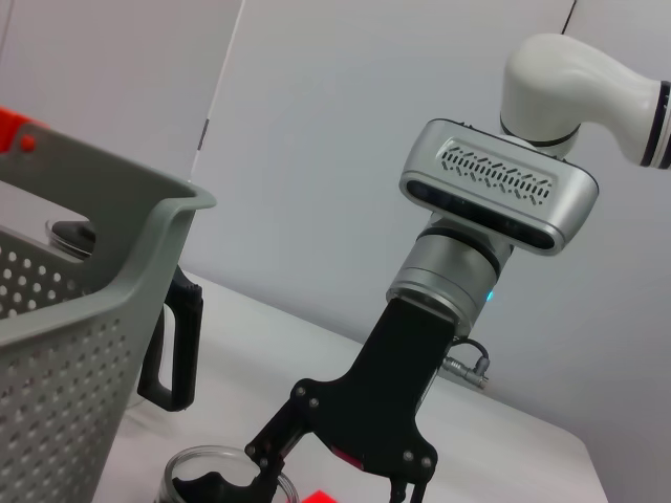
The camera sees the surface at <327, 407> at a depth of 34.4 centimeters.
Looking through the camera, the surface at <278, 151> is about 84.1 centimeters away.
The surface at <244, 94> is at a depth of 83.8 centimeters.
Between the surface at <498, 388> and the surface at <150, 443>, the greater distance from the camera belongs to the surface at <498, 388>.
The distance from the surface at <327, 407> to the surface at <150, 443> is 17.0 centimeters.
The Euclidean distance from the surface at <244, 94> to the surface at <614, 431> measures 63.4 centimeters.
